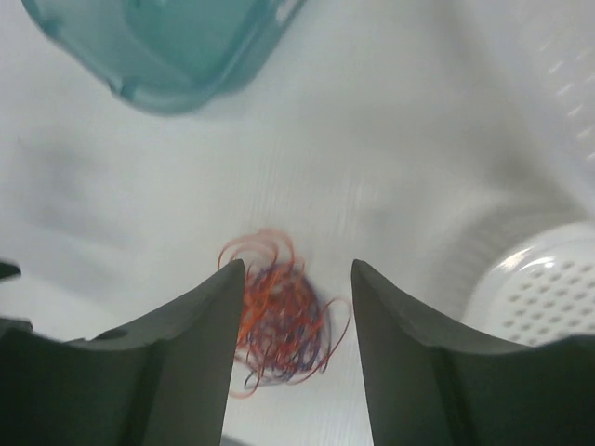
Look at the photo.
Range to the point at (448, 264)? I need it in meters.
0.307
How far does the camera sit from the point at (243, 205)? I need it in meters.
0.362
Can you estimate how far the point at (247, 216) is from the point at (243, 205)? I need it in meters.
0.011
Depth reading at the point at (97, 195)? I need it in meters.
0.419
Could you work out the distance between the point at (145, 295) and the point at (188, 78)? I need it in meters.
0.240
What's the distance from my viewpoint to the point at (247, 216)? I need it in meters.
0.361
